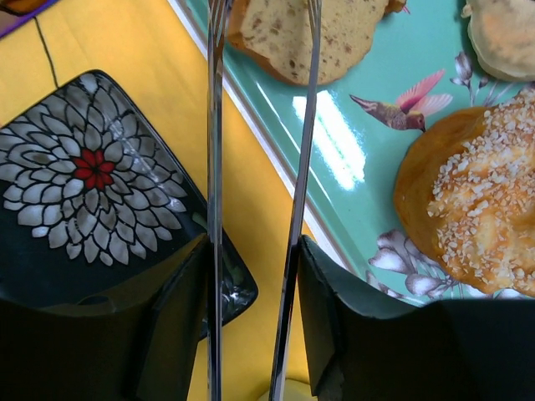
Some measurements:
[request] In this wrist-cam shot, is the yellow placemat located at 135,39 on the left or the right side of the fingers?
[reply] Left
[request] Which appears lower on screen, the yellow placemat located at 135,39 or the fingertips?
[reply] The fingertips
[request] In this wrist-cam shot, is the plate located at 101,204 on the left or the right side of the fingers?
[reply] Left
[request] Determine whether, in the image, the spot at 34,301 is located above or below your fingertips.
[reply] Below
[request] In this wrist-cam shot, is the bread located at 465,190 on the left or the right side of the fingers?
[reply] Right
